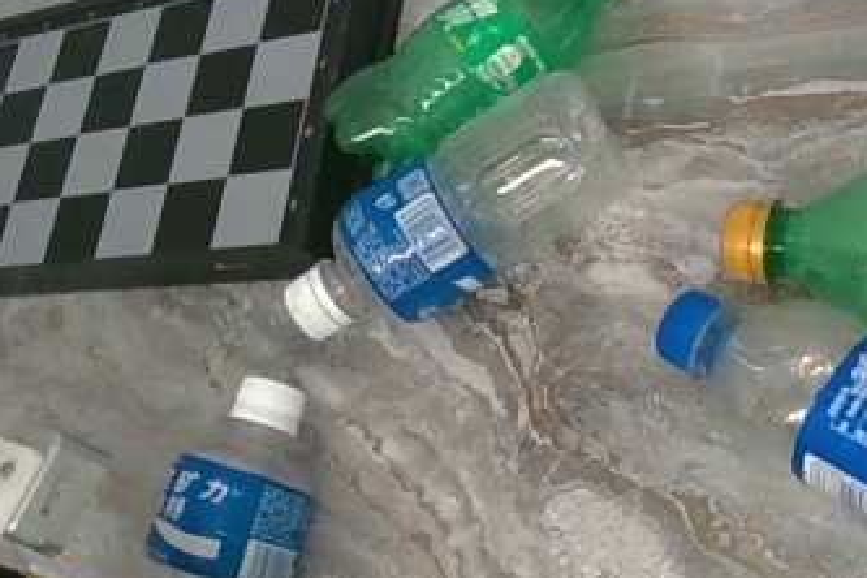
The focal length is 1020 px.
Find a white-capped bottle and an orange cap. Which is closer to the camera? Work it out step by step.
White-capped bottle: at (233, 516), depth ≈ 42.0 cm
Orange cap: at (748, 217), depth ≈ 37.7 cm
Comparison: 37.7 < 42.0
Closer: orange cap
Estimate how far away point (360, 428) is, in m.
0.475
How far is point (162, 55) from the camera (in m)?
0.570
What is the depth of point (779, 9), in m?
0.453
